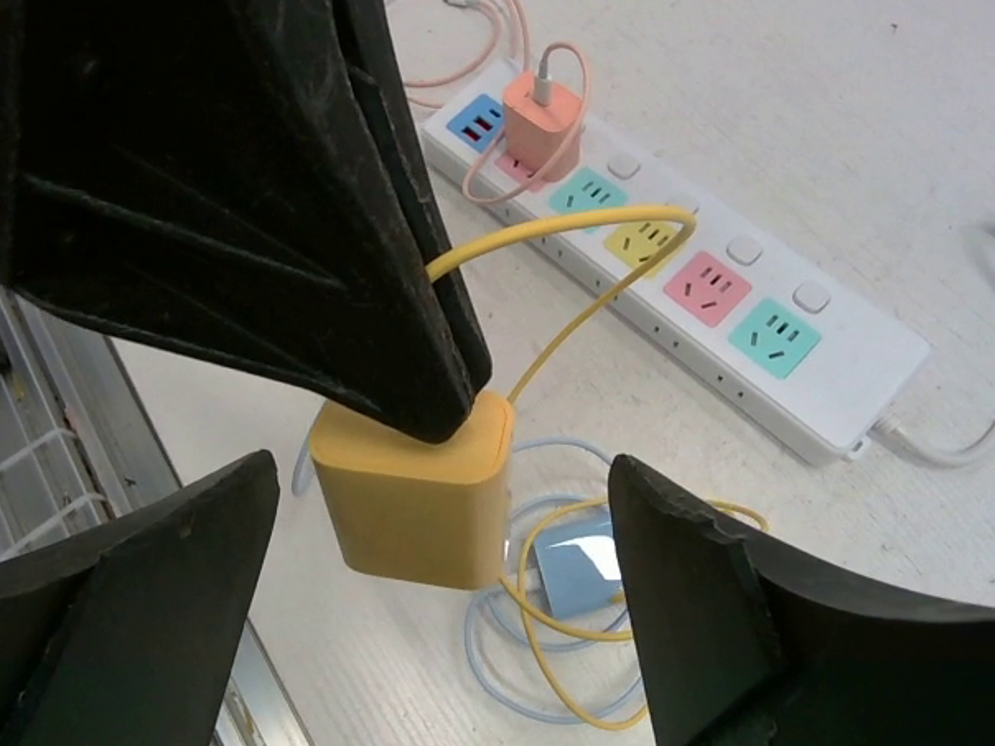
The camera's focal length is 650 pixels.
If this photo were turned upside down, would the white power strip at 799,353 show up to the left or right of the yellow plug at 419,509? Format: JSON Answer: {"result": "left"}
To shift the view from the white power strip at 799,353 toward the yellow plug at 419,509, should the camera pan right or left? Format: JSON Answer: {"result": "left"}
If the white power strip at 799,353 and the yellow plug at 419,509 were towed in a line straight toward the camera, would the white power strip at 799,353 be in front? Format: JSON Answer: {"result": "no"}
In a depth map coloured red for near and blue for far, would the yellow plug at 419,509 be redder than the white power strip at 799,353? Format: JSON Answer: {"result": "yes"}
